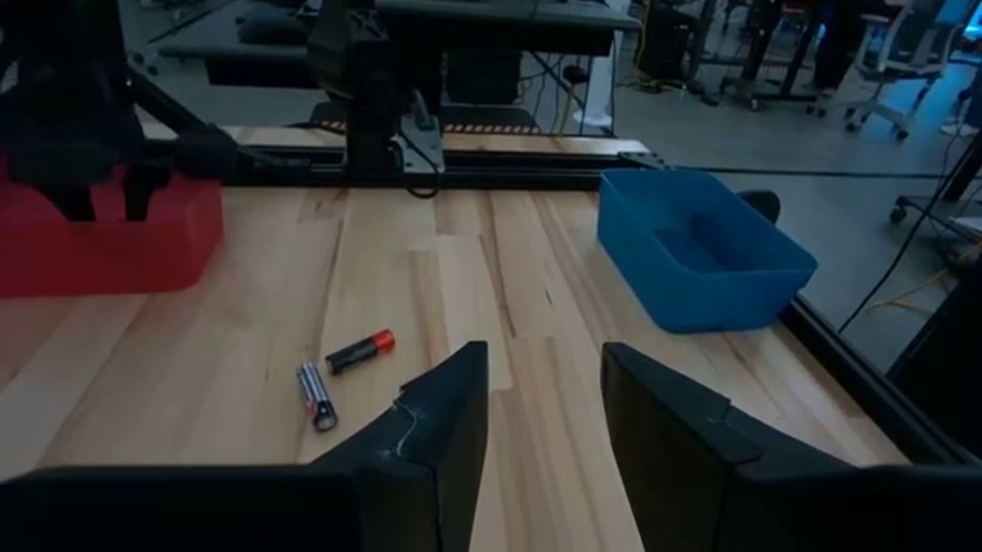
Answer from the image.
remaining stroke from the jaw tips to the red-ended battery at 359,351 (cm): 20.6
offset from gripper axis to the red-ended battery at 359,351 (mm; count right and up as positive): (-105, -112)
